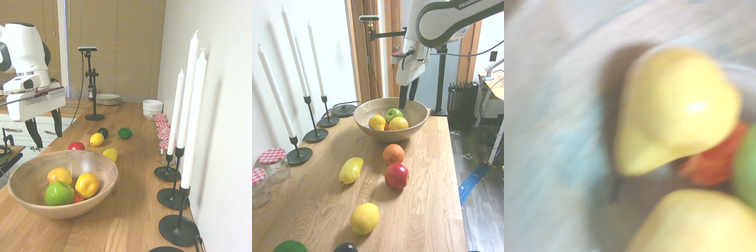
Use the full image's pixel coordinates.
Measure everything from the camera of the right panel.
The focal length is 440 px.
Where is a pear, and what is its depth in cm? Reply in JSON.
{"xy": [674, 109], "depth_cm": 24.8}
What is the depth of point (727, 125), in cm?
26.2
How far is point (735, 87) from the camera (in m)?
0.310
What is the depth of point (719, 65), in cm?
30.5
